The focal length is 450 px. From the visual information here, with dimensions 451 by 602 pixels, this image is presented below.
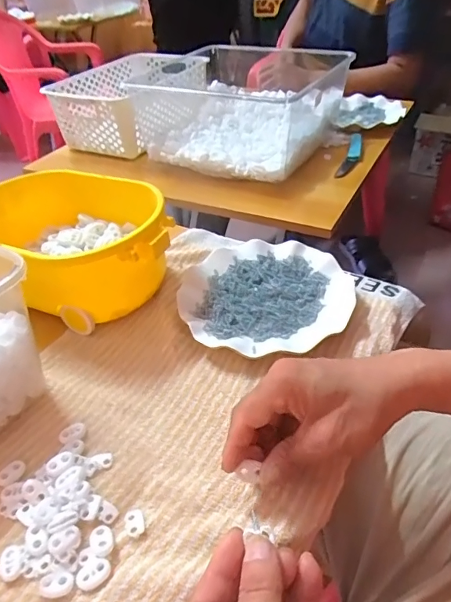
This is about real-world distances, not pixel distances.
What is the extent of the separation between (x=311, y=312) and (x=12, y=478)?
1.013ft

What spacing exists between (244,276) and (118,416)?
0.209 meters

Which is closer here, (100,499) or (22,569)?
(22,569)

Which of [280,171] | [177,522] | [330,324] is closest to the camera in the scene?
[177,522]

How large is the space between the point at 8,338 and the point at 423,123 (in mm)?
1720

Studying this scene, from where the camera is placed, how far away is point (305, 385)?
29.7 cm

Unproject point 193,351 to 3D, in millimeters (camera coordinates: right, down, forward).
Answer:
(-32, 50, 448)

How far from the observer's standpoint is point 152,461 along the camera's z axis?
1.189ft

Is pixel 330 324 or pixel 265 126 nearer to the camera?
pixel 330 324

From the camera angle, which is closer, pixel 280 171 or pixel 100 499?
pixel 100 499

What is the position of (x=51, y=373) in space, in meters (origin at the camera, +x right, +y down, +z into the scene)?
(-0.169, 0.071, 0.442)

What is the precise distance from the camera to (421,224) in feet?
5.089

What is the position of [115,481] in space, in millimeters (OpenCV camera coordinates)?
(-86, 140, 352)

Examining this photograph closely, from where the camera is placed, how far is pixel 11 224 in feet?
1.824

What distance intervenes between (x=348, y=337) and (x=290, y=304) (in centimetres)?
7.4

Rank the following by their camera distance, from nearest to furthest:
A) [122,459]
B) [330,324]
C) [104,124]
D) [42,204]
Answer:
[122,459]
[330,324]
[42,204]
[104,124]

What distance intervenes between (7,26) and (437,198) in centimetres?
168.4

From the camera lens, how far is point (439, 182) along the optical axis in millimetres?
1469

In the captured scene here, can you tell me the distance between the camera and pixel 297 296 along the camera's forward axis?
48.8 cm

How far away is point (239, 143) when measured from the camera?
0.768 m

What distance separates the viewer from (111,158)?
855 millimetres

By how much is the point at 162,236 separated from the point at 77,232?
153mm

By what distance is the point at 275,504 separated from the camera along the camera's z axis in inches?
13.00
